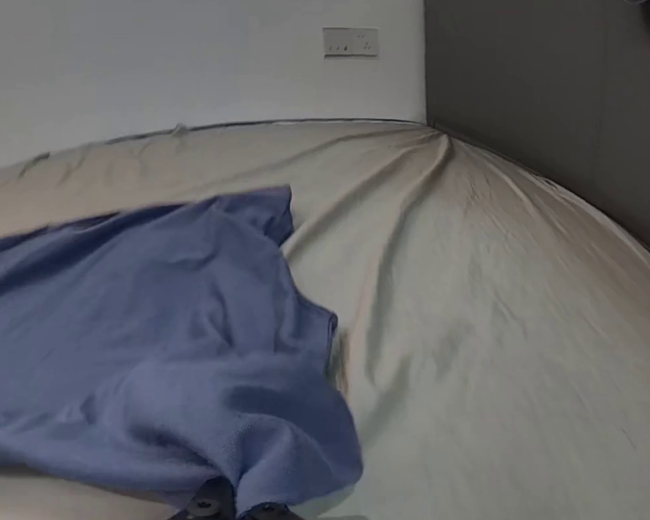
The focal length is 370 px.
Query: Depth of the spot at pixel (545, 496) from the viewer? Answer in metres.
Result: 0.169 meters
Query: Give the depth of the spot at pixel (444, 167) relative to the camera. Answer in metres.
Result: 0.692 meters
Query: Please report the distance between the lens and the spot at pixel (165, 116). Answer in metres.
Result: 1.076 meters
